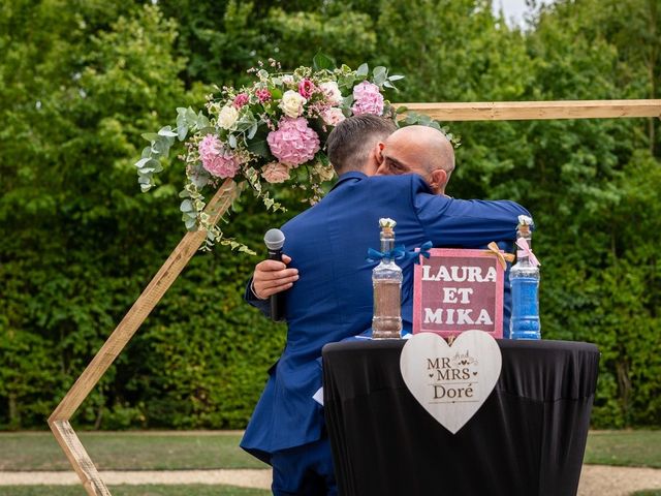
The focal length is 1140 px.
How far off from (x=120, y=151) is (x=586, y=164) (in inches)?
217

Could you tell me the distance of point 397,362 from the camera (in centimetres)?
285

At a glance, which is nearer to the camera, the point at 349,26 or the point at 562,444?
the point at 562,444

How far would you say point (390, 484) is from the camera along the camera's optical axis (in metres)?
2.87

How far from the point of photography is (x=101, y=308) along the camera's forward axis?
13367mm

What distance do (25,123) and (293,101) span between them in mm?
9291

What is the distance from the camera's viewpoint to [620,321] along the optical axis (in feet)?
43.7

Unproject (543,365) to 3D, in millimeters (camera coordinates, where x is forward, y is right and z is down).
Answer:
(2859, 537, 295)

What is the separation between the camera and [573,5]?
20.9 m

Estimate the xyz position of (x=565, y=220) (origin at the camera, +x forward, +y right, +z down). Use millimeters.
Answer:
(13547, 2801, -326)

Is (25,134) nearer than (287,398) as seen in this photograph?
No

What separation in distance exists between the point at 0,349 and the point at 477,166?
237 inches

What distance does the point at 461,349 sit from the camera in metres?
2.87

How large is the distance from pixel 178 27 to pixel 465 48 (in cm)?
389

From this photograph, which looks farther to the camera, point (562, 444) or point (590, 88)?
point (590, 88)

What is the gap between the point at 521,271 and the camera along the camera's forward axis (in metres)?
3.11

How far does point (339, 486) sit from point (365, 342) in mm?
422

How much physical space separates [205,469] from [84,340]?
409 cm

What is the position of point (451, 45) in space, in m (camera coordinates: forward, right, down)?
(14.09, 1.50, -2.50)

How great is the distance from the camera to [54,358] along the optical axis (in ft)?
44.5

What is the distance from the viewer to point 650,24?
52.9ft
